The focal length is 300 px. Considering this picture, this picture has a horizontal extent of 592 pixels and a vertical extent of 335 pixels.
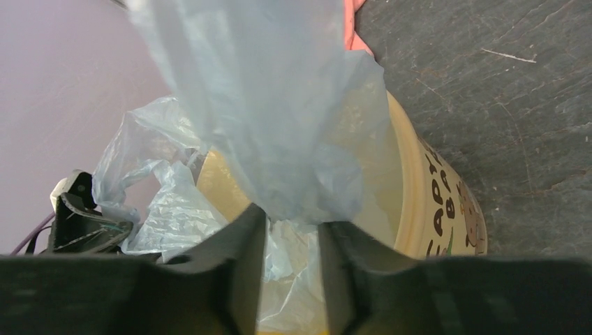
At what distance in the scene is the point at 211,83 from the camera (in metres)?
0.099

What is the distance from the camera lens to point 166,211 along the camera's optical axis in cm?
30.0

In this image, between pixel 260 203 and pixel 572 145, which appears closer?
pixel 260 203

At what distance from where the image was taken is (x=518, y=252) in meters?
0.313

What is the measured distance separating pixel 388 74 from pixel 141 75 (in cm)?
68.2

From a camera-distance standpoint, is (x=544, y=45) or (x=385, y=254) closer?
(x=385, y=254)

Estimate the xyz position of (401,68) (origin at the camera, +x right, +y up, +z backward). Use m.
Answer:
(0.171, 0.159, -0.479)

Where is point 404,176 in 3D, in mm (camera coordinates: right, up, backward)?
(61, -5, -167)

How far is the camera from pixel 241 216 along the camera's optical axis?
0.373 feet

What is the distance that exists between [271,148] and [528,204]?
0.334 meters

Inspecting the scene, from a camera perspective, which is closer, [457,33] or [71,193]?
[71,193]

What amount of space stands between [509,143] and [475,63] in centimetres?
12.4

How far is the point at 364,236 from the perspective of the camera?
3.62 inches

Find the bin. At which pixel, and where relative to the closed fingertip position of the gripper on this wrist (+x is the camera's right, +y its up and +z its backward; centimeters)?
[426, 209], offset (7.4, -0.6, -1.6)

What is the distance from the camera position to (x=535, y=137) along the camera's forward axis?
0.331 m

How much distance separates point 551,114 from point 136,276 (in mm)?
424

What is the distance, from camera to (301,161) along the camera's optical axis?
0.112 metres

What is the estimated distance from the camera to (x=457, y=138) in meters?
0.388
